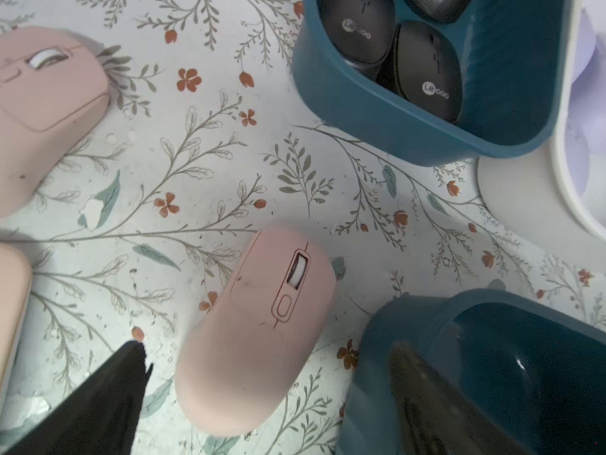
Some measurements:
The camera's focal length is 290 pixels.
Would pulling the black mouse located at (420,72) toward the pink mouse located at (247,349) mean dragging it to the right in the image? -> no
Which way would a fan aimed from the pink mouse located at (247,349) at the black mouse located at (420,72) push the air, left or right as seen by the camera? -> right
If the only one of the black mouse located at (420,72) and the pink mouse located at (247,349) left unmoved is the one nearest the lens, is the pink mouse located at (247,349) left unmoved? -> yes
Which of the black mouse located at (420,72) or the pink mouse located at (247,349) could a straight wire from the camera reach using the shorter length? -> the pink mouse
